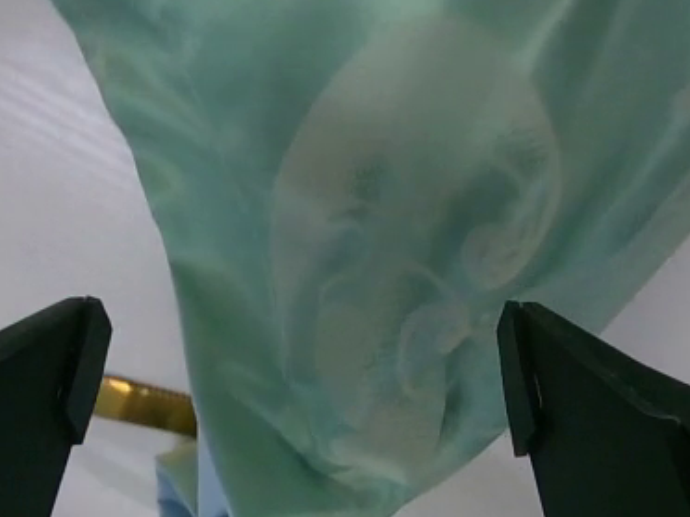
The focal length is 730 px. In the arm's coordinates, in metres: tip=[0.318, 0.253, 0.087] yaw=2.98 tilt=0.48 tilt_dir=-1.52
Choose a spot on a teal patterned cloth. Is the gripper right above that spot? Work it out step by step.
Teal patterned cloth: at (436, 50)
Going straight down, the gripper lands at: (334, 202)
Offset right in the picture ≈ 0.027 m
Offset up in the picture ≈ 0.043 m
Picture right, in the arm's axes = (cos(yaw), sin(yaw)) = (cos(2.98), sin(2.98)) = (-0.987, 0.161)
Picture up, in the arm's axes = (-sin(yaw), cos(yaw)) = (-0.161, -0.987)
Move = offset right · picture right + offset up · picture up = 0.027 · (-0.987, 0.161) + 0.043 · (-0.161, -0.987) = (-0.034, -0.038) m
Goal = tip + move = (0.318, 0.253) + (-0.034, -0.038) = (0.284, 0.215) m
Length of the move = √((-0.034)² + (-0.038)²) = 0.051 m
Lined up (within 0.02 m)? 0.051 ≥ 0.02, so no
